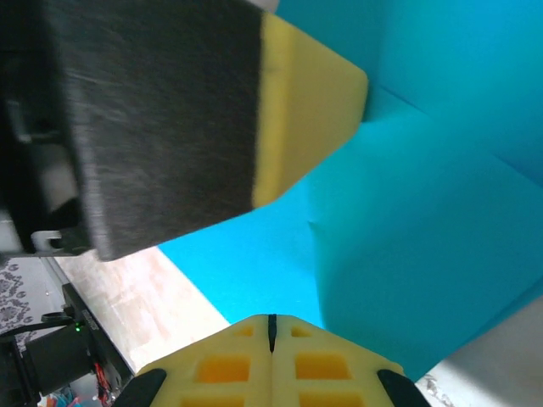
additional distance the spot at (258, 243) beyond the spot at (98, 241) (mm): 69
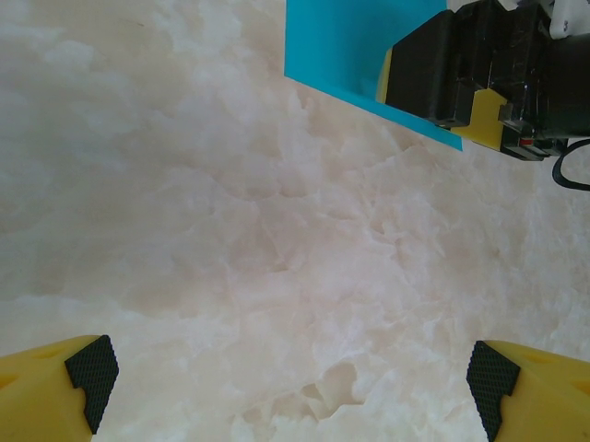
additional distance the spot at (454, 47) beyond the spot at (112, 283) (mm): 42
